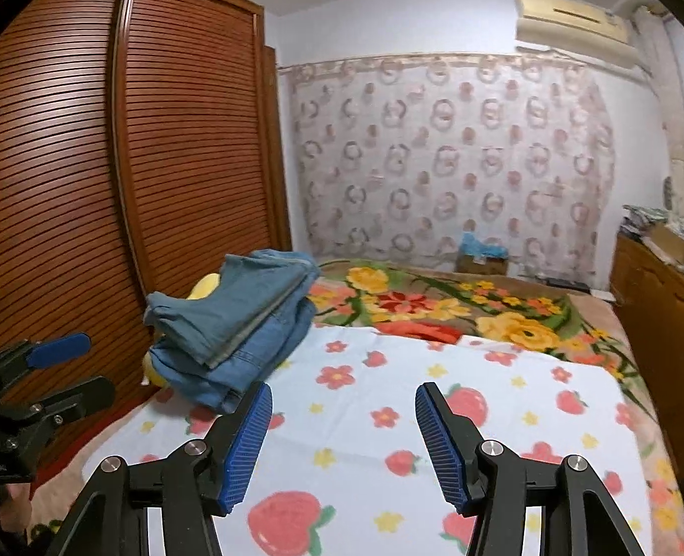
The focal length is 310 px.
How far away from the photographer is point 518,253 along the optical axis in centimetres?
168.2

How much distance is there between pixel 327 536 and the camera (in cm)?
23.3

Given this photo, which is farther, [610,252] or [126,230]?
[610,252]

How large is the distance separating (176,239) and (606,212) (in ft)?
7.057

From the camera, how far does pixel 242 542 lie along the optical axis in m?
0.220

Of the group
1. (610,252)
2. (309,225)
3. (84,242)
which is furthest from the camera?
(309,225)

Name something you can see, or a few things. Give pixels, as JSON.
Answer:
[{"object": "blanket", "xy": [470, 310]}]

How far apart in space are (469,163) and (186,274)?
5.027ft

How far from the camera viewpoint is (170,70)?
2.965 feet

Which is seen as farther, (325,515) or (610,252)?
(610,252)

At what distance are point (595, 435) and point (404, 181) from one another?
1703mm

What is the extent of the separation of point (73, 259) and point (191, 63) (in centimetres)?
86.8

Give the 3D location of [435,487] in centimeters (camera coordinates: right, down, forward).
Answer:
(10.2, 21.9, 28.4)

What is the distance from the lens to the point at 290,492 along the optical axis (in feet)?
0.938

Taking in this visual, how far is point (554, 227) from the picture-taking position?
1559mm

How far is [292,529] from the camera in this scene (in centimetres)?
23.9

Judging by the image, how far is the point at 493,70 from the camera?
1451 millimetres

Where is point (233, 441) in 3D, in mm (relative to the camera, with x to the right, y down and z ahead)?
(-32, 46, 81)
